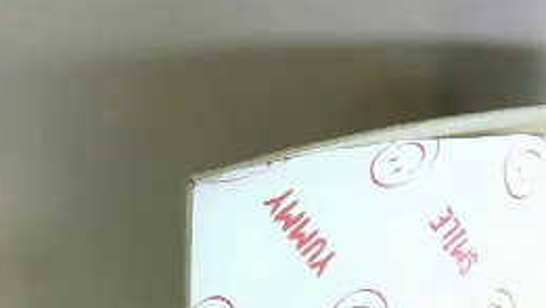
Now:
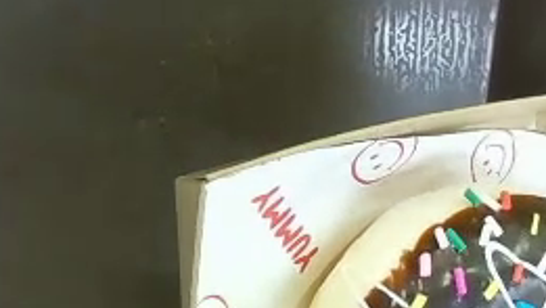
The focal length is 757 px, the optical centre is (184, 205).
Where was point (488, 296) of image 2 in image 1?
moved
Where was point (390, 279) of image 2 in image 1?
moved
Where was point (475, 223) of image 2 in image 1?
moved
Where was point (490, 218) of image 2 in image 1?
moved
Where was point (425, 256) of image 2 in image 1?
moved
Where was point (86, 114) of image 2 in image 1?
out of view
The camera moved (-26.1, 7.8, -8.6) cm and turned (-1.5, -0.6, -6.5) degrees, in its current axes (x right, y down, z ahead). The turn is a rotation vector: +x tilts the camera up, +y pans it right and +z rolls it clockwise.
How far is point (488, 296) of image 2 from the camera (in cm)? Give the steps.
Match in image 1: it moved, so can't triangulate
Depth ~ 15.4 cm
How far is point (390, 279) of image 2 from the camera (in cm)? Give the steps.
Match in image 1: it moved, so can't triangulate
Depth ~ 14.8 cm
